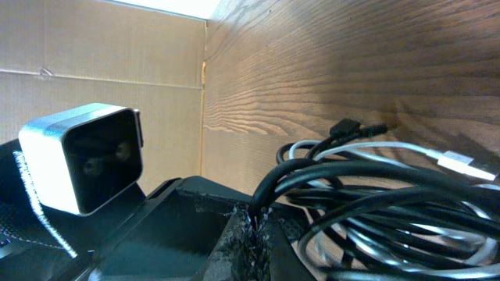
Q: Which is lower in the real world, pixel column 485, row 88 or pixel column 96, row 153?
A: Pixel column 485, row 88 is lower.
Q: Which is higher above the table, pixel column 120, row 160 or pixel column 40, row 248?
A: Pixel column 40, row 248 is higher.
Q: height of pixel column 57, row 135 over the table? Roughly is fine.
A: It's 21cm up.
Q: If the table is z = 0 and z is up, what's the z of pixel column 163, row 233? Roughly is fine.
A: It's 17cm up.
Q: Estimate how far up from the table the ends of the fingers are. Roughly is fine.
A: The tips are 14cm up.
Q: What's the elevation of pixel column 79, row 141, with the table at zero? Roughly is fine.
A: Its height is 21cm.
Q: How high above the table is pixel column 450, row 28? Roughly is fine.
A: Its height is 0cm.
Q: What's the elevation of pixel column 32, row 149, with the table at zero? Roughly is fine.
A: It's 22cm up.
